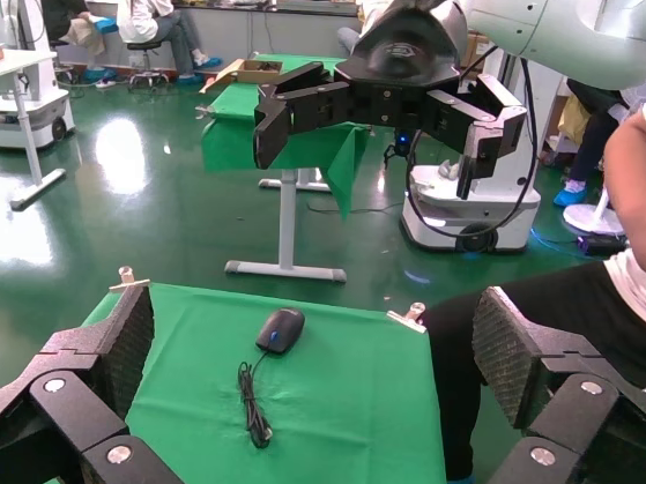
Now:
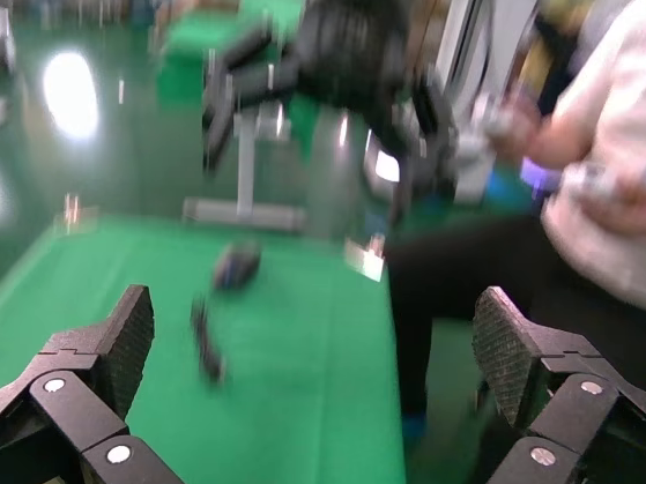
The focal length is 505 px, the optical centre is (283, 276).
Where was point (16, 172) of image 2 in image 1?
[69, 229]
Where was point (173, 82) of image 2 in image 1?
[219, 144]
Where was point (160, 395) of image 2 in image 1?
[204, 451]
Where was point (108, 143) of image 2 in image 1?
[155, 202]
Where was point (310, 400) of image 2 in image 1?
[352, 461]
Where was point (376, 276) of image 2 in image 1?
[418, 336]
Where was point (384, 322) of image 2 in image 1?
[426, 383]
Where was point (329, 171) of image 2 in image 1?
[368, 227]
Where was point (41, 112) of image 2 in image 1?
[94, 176]
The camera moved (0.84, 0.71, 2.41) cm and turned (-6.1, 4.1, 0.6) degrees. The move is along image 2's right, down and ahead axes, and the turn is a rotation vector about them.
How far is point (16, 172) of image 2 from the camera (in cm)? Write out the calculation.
Same point in image 1: (69, 229)
Lens distortion: small
Without the rotation = (69, 229) rotated by (6.1, -4.1, -0.6) degrees = (20, 174)
Shift in x = 20 − 16 = 4 px, too small to triangulate
Depth by eye ≈ 210.7 cm
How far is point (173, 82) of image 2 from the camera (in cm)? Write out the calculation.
Same point in image 1: (219, 144)
Lens distortion: small
Without the rotation = (219, 144) rotated by (6.1, -4.1, -0.6) degrees = (177, 84)
Shift in x = 177 − 173 = 4 px, too small to triangulate
Depth by eye ≈ 148.2 cm
